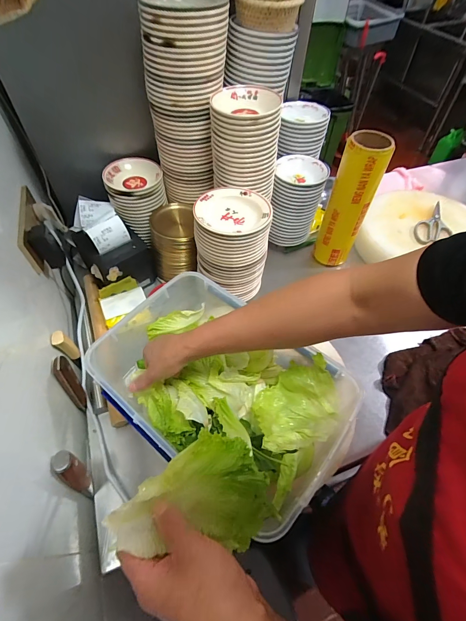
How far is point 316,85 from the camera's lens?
215.4 centimetres

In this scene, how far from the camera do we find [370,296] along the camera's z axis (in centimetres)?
32.0

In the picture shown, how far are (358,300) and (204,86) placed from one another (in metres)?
0.491

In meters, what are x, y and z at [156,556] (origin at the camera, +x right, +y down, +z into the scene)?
(-0.064, 0.205, 0.255)

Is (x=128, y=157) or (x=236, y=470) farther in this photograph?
(x=128, y=157)

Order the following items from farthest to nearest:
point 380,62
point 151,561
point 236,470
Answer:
point 380,62, point 236,470, point 151,561

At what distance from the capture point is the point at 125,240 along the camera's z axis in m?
0.669

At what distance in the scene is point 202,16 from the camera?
0.443 meters

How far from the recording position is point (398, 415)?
576mm

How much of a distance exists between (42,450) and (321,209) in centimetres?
83.1

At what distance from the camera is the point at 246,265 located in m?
0.620

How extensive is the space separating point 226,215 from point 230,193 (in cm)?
5.5

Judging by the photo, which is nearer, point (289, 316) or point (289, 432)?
point (289, 316)

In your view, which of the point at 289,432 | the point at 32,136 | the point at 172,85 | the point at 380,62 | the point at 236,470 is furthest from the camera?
the point at 380,62

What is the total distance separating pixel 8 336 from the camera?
61.0 centimetres

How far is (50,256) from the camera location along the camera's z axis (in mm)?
559

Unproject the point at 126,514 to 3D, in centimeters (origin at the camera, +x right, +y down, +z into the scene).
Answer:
(-8.9, 17.1, 25.6)

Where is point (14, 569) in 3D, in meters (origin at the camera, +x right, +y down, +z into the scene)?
(-0.210, 0.249, 0.294)

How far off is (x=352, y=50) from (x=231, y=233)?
96.18 inches

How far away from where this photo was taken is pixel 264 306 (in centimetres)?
37.9

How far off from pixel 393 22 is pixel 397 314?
8.796 feet

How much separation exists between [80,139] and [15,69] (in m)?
0.170
